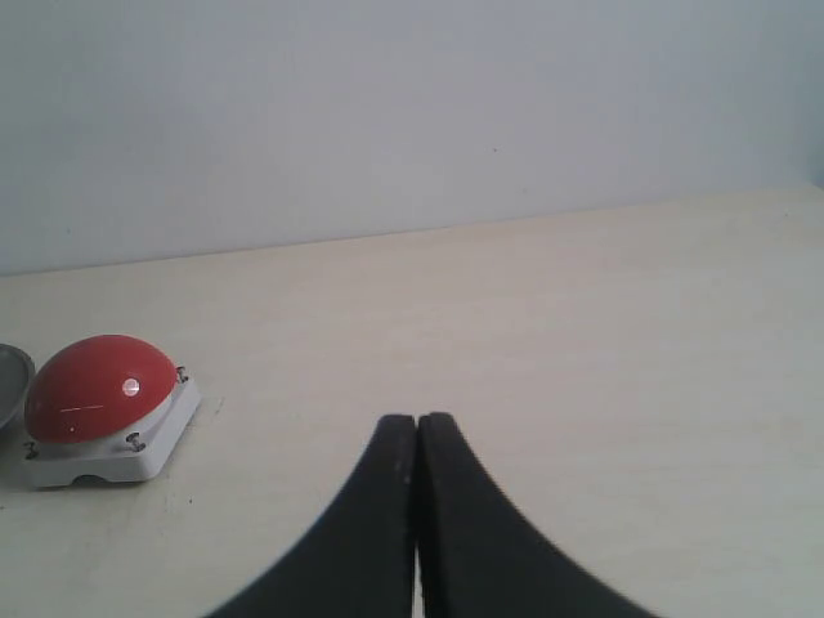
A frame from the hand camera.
- measured fingertip distance to the red button (inches): 12.9
